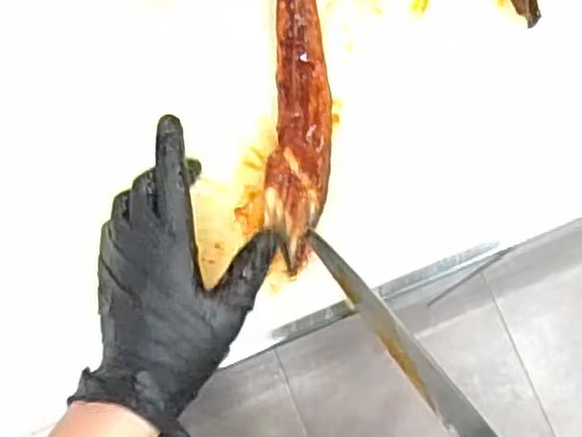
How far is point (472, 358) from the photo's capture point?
4.327 ft

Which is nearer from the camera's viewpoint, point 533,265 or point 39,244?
point 39,244

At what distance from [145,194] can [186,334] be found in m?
0.09

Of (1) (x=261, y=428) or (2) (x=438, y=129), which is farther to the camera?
(1) (x=261, y=428)

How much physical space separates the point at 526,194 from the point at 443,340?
82.8 cm

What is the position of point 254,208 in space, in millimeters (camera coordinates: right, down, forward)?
(-25, -7, 503)

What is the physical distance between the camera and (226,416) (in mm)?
1307

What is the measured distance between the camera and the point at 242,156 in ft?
1.68

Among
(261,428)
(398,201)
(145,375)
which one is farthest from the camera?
(261,428)

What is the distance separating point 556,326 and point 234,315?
1.03 m

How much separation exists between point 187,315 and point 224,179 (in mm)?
118

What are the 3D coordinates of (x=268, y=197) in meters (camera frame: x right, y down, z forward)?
(-0.015, -0.014, 0.498)

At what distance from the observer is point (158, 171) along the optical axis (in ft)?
1.46

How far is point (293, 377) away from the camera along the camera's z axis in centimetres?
132.3

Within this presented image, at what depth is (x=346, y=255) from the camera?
487 millimetres

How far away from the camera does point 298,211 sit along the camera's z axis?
49.2 centimetres

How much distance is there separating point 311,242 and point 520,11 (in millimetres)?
225

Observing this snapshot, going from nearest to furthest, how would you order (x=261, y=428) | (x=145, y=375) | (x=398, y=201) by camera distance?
1. (x=145, y=375)
2. (x=398, y=201)
3. (x=261, y=428)

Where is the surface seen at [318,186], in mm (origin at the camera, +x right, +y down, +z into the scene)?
(18, -22, 497)

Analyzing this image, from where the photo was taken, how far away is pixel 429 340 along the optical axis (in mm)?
1297

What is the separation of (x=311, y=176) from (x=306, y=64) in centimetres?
7.9

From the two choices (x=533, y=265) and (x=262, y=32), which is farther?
(x=533, y=265)

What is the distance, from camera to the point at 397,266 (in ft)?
1.62
